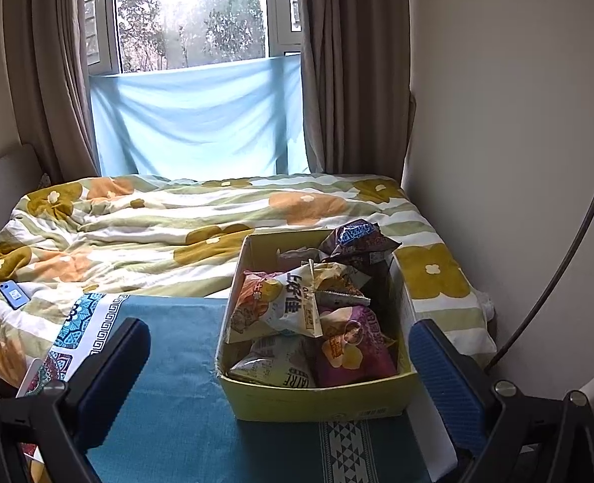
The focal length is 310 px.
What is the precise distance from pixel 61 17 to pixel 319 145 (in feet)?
5.097

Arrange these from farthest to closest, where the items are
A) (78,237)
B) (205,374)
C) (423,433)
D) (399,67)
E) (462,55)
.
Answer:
(399,67)
(78,237)
(462,55)
(205,374)
(423,433)

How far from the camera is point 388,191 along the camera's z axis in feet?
4.429

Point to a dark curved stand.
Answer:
[577,244]

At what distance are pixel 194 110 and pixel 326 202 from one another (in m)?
0.912

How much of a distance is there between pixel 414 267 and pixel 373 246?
540mm

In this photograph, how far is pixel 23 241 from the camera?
2.849 feet

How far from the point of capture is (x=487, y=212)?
89.7cm

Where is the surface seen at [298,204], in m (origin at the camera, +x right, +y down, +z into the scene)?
(0.006, -0.142, 1.187)

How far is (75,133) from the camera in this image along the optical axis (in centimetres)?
124.6

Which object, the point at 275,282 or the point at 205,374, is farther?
the point at 205,374

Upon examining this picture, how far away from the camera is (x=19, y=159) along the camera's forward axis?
1.117 m

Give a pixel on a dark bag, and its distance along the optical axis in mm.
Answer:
(357, 238), 455 mm

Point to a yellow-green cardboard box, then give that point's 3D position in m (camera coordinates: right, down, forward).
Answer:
(317, 401), at (0.025, 0.185, 0.320)

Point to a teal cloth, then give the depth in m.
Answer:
[186,434], 0.354 m

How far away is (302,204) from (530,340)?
937 mm

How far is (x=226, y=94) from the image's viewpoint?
4.838 ft

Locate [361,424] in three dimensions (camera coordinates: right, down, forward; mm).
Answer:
(93, 256, 369)

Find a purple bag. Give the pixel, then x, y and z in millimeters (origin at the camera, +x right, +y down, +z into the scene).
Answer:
(352,346), at (68, 129, 357)

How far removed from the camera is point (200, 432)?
359mm

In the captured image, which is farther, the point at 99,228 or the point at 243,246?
the point at 99,228

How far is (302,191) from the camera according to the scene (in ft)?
4.141
